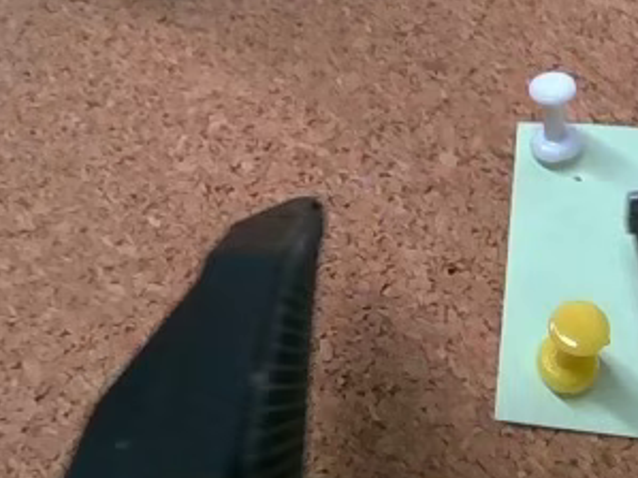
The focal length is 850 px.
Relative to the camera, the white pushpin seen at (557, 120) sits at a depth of 0.119m.
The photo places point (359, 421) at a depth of 0.109m.
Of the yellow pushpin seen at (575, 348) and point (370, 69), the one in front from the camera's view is the yellow pushpin seen at (575, 348).
